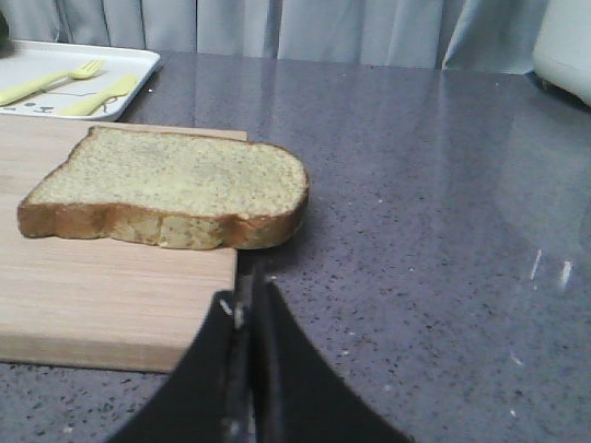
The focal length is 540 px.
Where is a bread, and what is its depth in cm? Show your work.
Position in the image: (169, 188)
Edge pixels: (43, 178), (308, 198)
Apparent size = √((308 - 43)² + (198 - 178)²) = 266 px
True size ≈ 14.1 cm
Depth = focal length · true size / apparent size = 540 · 14.1 / 266 = 28.6 cm
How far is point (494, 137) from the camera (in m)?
0.496
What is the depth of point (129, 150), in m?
0.329
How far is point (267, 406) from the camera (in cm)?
7.4
